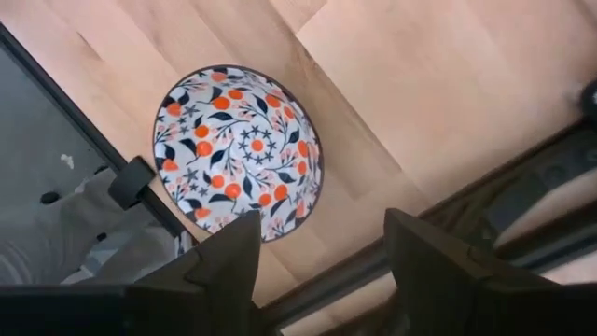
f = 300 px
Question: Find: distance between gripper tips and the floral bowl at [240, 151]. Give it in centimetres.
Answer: Measured from the fingertips, the floral bowl at [240, 151] is 14.7 cm away.

